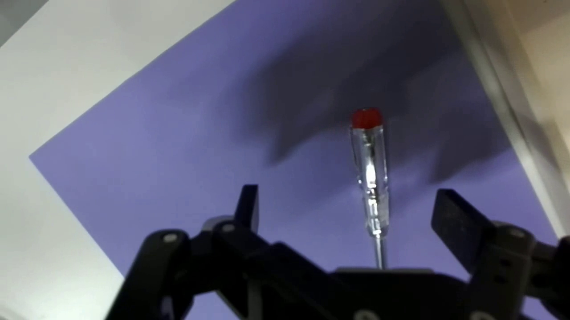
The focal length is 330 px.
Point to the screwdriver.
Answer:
(372,173)

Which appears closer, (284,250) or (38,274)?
(284,250)

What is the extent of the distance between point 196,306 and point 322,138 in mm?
155

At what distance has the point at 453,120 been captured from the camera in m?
0.18

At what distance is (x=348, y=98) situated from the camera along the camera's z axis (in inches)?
7.07

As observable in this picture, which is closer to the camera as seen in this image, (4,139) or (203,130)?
(203,130)

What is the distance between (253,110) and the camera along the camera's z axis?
18.9 centimetres

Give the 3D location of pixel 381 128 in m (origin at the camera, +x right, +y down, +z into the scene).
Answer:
(0.050, -0.018, 0.173)

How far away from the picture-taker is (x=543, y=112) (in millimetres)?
167

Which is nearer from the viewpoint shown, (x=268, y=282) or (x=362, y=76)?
(x=268, y=282)

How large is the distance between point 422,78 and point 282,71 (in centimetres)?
7.4

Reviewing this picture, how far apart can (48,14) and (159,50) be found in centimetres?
6.9

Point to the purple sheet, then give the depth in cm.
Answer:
(178, 156), 20.4 cm

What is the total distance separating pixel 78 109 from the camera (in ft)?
0.67

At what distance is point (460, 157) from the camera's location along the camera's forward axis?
7.11 inches

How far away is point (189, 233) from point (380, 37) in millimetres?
167

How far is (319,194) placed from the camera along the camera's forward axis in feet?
0.65

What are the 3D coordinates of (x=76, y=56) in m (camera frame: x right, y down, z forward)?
(-0.125, -0.063, 0.194)

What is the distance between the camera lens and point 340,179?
0.635ft
